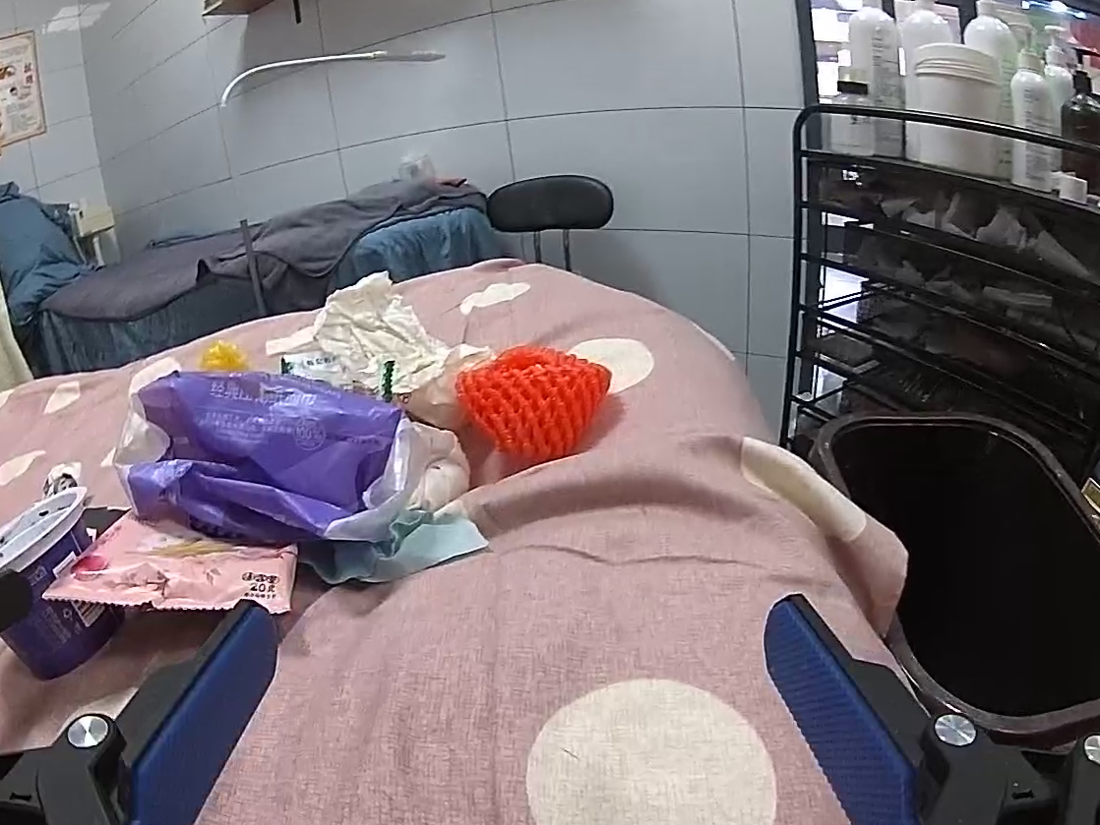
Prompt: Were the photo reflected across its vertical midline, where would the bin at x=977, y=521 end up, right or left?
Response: Left

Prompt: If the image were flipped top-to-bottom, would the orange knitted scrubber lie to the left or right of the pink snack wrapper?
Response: Right

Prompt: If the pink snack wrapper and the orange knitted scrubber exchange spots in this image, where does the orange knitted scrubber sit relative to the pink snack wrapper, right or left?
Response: Left

